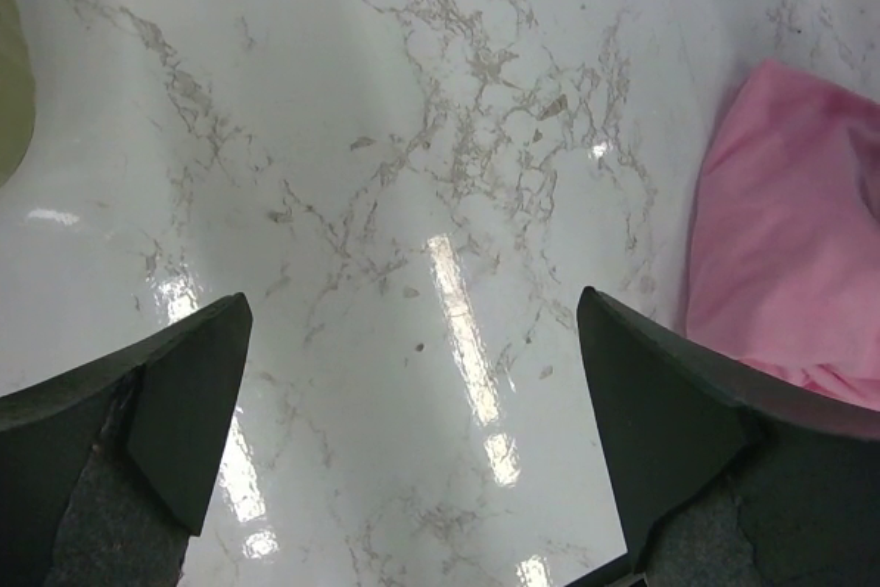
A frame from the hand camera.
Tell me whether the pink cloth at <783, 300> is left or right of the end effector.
Right
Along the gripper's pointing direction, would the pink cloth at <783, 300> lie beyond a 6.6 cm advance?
Yep
